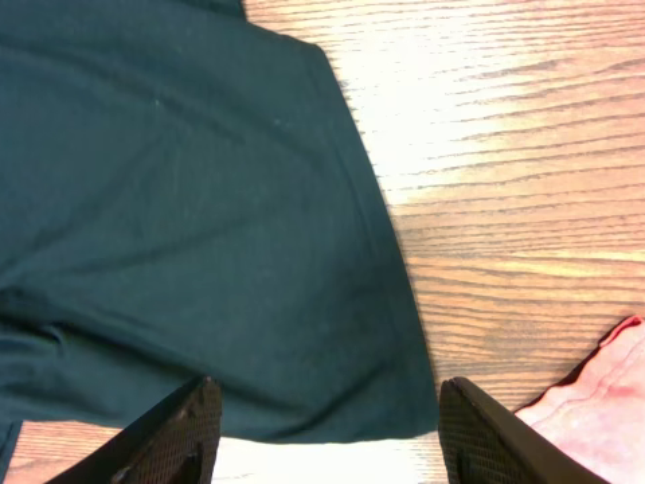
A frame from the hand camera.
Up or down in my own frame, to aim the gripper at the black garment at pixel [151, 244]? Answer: down
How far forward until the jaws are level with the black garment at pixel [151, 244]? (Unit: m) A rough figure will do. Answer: 0.21
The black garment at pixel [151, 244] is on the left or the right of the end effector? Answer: left
